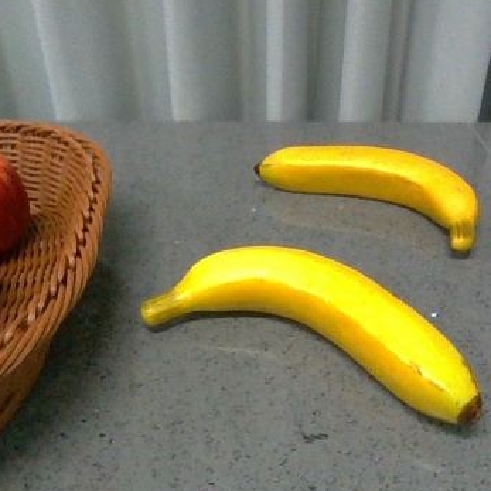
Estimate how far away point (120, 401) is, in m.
0.293
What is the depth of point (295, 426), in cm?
27.8
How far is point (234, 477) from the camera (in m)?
0.255
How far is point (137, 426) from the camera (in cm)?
27.9
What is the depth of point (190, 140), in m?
0.588
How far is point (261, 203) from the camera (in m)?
0.473
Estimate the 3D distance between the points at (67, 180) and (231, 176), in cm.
15.9
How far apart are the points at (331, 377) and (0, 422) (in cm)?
17.1
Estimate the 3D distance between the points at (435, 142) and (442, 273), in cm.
24.7
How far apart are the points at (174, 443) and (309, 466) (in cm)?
6.6
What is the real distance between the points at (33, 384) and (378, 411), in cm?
18.3
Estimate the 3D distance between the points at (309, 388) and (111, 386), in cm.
10.9
